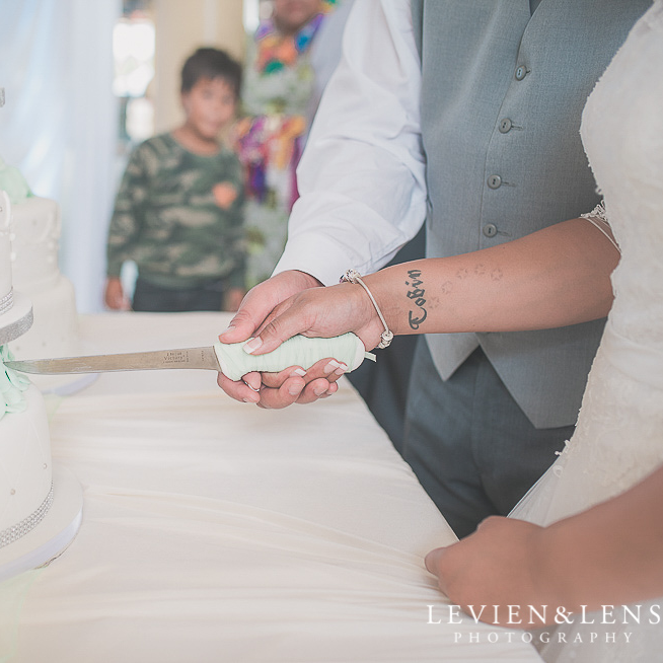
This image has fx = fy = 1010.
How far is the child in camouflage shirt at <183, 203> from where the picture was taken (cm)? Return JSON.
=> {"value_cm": 249.4}
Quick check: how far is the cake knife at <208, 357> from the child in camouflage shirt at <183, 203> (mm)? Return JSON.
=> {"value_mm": 1513}
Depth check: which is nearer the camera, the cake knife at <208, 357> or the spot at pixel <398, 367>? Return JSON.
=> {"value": "cake knife at <208, 357>"}
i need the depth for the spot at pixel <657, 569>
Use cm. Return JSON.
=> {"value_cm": 71.4}
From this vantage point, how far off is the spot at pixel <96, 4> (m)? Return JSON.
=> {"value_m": 3.057}
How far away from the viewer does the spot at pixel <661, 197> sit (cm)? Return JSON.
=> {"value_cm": 80.7}
